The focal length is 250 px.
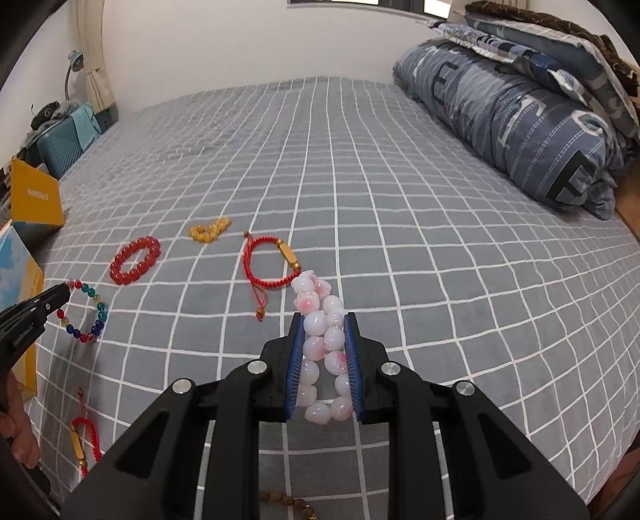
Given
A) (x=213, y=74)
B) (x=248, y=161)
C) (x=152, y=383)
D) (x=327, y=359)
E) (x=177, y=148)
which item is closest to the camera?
(x=327, y=359)

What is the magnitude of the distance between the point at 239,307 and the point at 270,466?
5.15 inches

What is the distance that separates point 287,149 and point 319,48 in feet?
2.314

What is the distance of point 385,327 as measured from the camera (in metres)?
0.190

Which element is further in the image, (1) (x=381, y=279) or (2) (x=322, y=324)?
(1) (x=381, y=279)

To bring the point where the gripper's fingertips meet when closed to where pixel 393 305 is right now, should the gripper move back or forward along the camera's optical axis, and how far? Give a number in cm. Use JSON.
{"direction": "forward", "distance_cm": 7.4}

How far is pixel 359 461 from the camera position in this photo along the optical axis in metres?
0.121

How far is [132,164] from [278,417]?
734 millimetres

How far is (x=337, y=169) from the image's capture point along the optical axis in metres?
0.393

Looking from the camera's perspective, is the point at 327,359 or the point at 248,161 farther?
the point at 248,161

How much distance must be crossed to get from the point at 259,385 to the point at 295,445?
10.4 centimetres

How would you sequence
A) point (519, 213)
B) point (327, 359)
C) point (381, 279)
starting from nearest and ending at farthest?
point (327, 359), point (381, 279), point (519, 213)

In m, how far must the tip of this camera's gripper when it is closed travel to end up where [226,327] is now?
0.102

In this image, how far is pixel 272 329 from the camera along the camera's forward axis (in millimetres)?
186

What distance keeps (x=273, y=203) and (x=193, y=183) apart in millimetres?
179

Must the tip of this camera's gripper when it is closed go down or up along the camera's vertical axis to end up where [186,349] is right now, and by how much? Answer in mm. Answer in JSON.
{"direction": "down", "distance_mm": 36}

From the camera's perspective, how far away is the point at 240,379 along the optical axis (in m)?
0.066

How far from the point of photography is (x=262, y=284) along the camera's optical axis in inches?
8.20

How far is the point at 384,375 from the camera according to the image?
7.0 cm

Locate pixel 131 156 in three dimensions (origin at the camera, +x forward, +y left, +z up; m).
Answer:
(0.518, 0.586, 0.313)

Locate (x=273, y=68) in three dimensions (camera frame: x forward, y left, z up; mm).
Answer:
(790, 226, 813)

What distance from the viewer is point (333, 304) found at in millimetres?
118

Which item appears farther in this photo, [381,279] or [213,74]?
[213,74]

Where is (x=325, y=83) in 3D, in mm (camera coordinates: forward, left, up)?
(787, 3, 693)

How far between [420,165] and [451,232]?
207 mm

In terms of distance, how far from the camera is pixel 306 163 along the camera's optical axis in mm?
410

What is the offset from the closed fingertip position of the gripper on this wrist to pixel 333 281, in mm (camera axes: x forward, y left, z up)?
(92, -5, 18)
